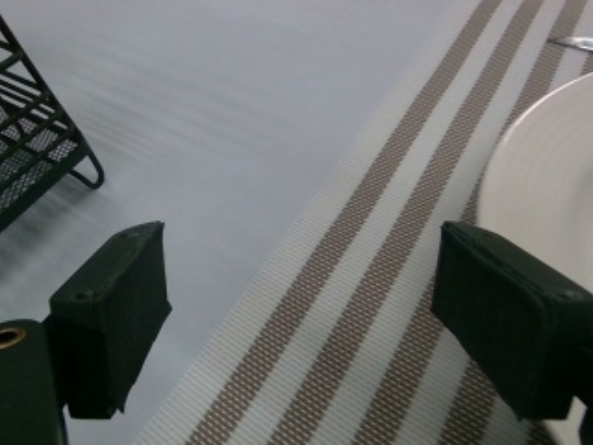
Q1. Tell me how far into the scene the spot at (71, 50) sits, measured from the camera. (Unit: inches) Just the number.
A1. 10.3

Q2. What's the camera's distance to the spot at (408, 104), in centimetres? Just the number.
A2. 21.7

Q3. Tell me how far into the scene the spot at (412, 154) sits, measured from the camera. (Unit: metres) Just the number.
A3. 0.197

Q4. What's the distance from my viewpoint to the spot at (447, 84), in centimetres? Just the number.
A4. 22.5

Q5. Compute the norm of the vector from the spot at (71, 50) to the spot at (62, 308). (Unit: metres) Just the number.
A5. 0.262

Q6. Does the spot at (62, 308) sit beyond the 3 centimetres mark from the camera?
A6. yes

